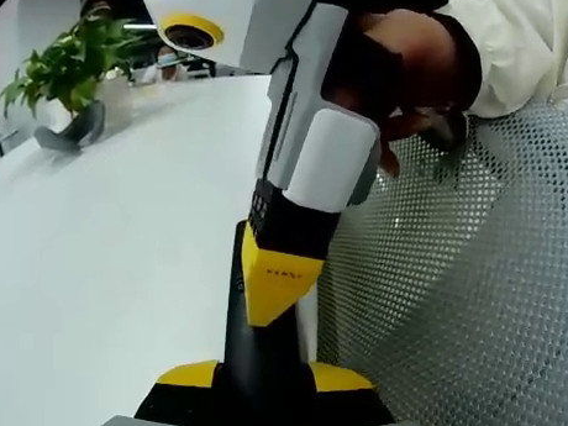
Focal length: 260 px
Question: what depth is the white table seen at (68, 285) at
Answer in cm.
Answer: 14.8 centimeters.

Question: Estimate the true distance between the white table seen at (68, 285) and the black remote control seen at (264, 382). Answer in cm.
Answer: 17.3 centimeters.

Question: The spot at pixel (85, 325): less than 5 centimeters from camera?
Answer: No.

Question: Determine whether the spot at pixel (182, 163) is positioned farther from the camera than the black remote control seen at (264, 382).
Answer: Yes.

Question: How far back from the lens is the spot at pixel (241, 145)? Answer in cm.
Answer: 37.2 centimeters.

Question: Which of the spot at pixel (112, 317) and the spot at pixel (71, 246) is at the greater distance from the camera?
Answer: The spot at pixel (71, 246).

Question: Using depth, how far is the spot at pixel (182, 163) from the spot at pixel (85, 325)? Answer in cm.
Answer: 24.1 centimeters.

Question: How far is it from the spot at pixel (172, 359) over to the spot at pixel (241, 145)? Answer in cm.
Answer: 31.2 centimeters.

